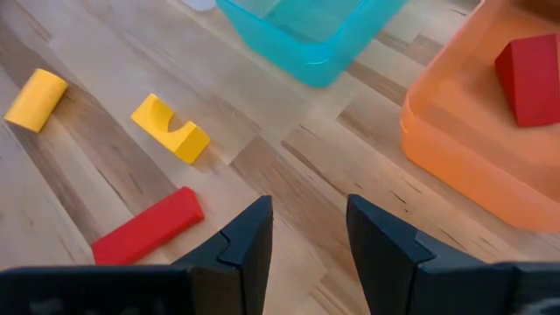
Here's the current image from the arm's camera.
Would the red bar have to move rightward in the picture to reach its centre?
Yes
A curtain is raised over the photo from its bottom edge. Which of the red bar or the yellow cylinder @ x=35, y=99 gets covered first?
The red bar
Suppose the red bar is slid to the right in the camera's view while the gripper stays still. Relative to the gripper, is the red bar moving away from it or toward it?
Toward it
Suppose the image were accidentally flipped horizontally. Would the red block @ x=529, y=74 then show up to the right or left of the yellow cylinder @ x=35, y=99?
Left
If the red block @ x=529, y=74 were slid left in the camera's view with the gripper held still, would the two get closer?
Yes
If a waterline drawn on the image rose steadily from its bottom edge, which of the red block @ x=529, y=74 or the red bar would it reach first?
The red bar
